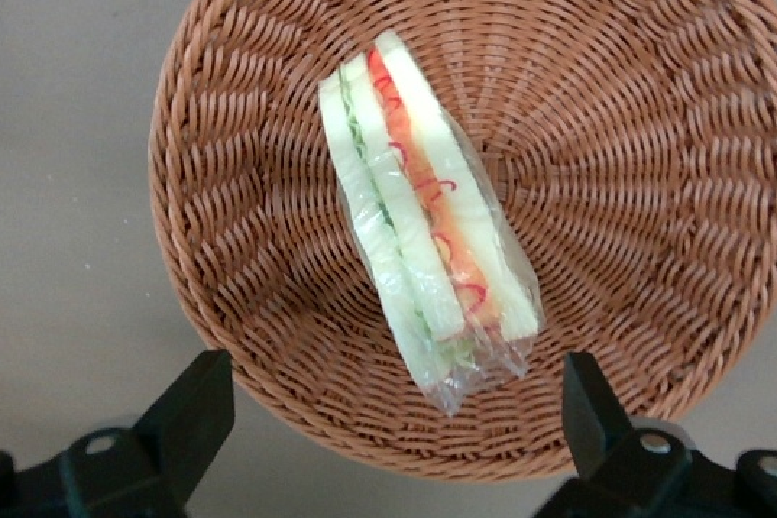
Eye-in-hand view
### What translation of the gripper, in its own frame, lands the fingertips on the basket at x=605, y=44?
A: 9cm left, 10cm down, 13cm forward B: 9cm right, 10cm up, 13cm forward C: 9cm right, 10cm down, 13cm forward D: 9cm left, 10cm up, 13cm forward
B

